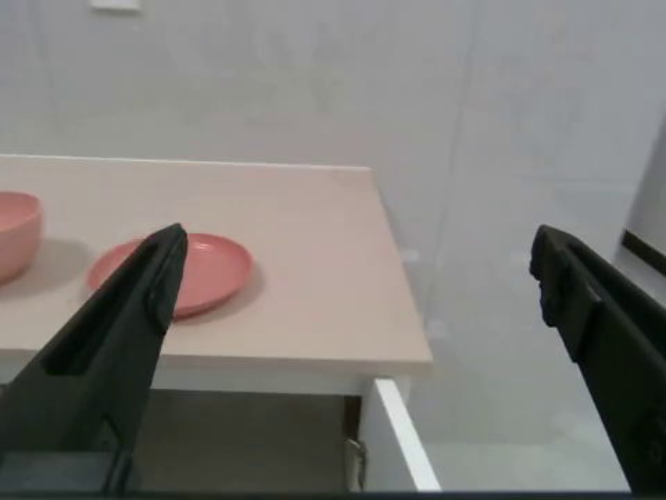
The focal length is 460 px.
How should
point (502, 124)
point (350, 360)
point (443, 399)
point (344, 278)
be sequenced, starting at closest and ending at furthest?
point (350, 360)
point (344, 278)
point (502, 124)
point (443, 399)

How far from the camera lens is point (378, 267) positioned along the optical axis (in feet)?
1.73

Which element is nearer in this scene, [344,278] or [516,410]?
[344,278]

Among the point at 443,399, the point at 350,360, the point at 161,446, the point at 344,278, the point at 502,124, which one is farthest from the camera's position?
the point at 443,399

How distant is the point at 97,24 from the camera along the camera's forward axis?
2.609ft

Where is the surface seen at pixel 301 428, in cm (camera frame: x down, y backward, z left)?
(29.1, -73.5, 5.2)

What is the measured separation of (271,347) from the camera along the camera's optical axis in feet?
1.30

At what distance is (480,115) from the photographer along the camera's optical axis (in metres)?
0.87

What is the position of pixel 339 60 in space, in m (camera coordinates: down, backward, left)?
(-0.344, -0.822, -0.010)

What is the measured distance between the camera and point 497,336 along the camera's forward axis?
113.1 cm

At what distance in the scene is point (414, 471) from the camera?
0.32 meters

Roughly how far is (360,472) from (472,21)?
29.26 inches

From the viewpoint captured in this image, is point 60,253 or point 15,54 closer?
point 60,253

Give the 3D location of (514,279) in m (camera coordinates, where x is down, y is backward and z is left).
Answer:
(0.070, -1.052, -0.419)

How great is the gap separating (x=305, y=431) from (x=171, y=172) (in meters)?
0.51

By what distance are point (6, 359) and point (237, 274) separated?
0.710 feet

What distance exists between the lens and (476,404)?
124.2cm

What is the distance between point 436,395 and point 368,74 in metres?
0.84

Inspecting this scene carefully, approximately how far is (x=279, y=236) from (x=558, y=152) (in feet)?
2.06

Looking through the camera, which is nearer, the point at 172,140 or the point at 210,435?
the point at 210,435

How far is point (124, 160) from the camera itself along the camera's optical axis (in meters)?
0.87

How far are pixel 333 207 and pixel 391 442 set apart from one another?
39.7 centimetres

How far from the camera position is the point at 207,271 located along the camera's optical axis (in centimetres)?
50.9
